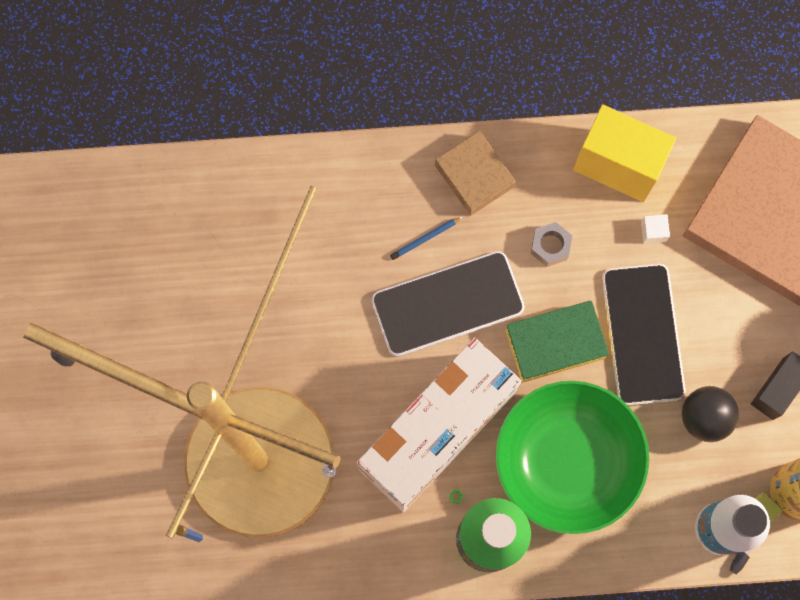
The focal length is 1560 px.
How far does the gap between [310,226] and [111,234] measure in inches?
8.19

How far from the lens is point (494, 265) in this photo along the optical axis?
5.286 feet

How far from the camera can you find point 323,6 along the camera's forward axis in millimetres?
2624

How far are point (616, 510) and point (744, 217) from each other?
13.02 inches

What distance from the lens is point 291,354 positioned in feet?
5.250

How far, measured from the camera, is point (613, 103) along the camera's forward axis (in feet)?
8.500

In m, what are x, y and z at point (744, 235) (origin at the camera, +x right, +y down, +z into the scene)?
(0.354, -0.066, 1.596)

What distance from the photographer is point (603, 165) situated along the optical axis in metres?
1.581

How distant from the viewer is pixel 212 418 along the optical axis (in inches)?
45.08

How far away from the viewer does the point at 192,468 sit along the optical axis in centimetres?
156.3

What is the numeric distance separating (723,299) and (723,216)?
8.6 cm

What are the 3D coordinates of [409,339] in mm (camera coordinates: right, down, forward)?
(10, 41, 1595)

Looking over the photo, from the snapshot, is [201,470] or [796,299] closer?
[201,470]

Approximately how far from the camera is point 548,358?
1.573 meters

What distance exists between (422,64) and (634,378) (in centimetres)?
113.9

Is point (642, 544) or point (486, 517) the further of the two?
point (642, 544)

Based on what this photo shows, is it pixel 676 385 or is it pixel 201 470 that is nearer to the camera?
pixel 201 470

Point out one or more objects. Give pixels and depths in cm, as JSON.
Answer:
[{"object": "bottle", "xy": [493, 535], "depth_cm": 139.5}]
